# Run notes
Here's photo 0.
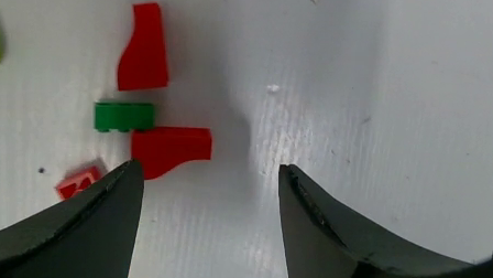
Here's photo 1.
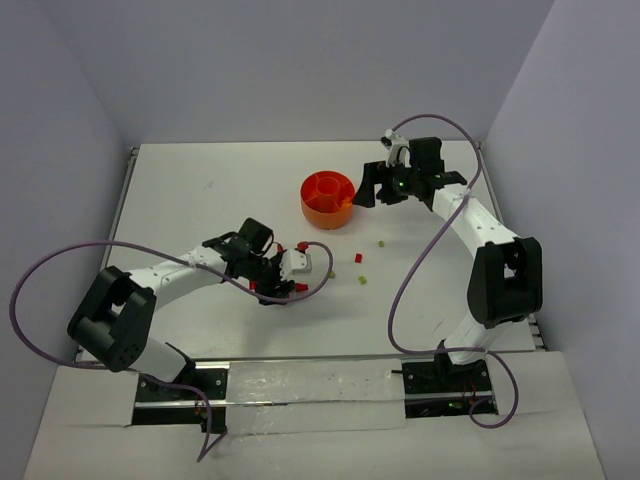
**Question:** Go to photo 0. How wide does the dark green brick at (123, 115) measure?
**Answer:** approx. 0.012 m

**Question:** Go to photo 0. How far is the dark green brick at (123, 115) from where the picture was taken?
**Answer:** approx. 0.175 m

